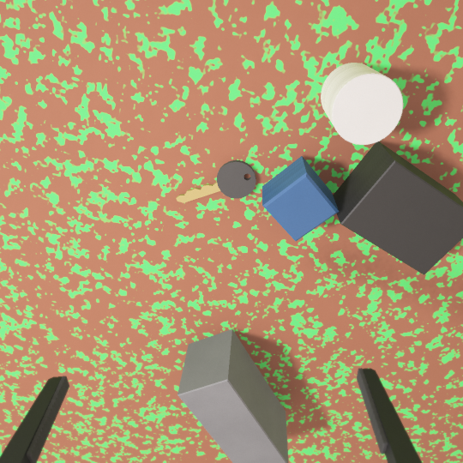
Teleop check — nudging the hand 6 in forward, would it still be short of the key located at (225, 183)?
no
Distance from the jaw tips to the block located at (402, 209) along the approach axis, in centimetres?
8.3 cm
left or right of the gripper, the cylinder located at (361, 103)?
right
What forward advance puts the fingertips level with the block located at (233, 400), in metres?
0.074 m
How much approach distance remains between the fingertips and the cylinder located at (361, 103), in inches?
3.2 in
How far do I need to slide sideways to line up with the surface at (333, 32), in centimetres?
right by 5.6 cm
